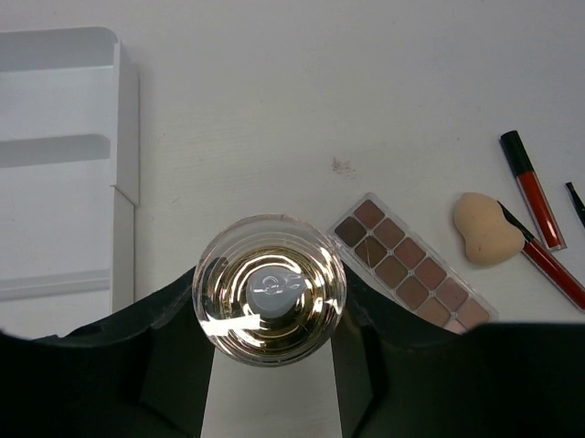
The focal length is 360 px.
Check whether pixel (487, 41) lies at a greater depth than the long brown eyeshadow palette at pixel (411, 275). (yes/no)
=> yes
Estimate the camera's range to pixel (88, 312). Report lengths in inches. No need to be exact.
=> 10 in
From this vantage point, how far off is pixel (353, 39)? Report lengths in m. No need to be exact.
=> 0.33 m
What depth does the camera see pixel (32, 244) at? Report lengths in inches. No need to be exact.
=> 10 in
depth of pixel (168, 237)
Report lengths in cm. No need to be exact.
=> 26 cm
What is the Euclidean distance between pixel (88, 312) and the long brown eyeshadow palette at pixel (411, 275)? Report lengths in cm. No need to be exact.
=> 23 cm
